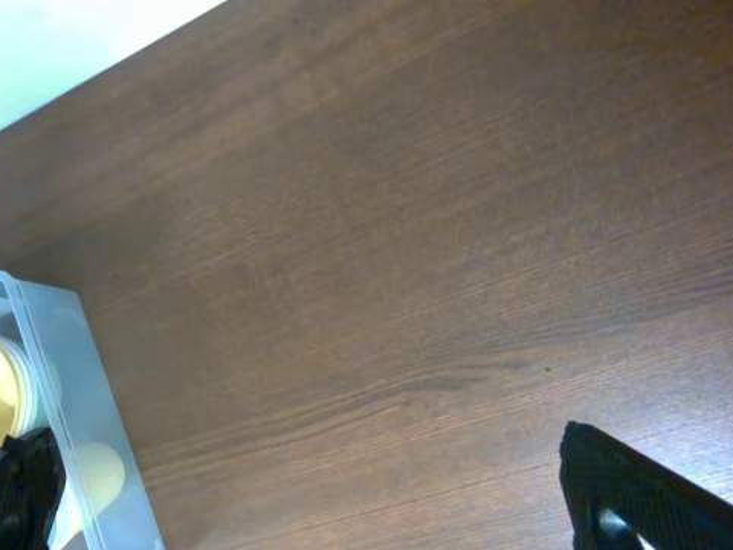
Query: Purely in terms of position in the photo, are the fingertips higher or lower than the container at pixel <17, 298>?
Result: lower
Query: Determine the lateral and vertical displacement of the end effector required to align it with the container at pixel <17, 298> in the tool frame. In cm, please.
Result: 23.7 left, 11.8 down
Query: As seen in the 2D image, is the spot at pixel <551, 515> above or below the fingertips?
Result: below
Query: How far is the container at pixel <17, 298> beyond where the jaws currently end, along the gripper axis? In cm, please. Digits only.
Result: 29.0
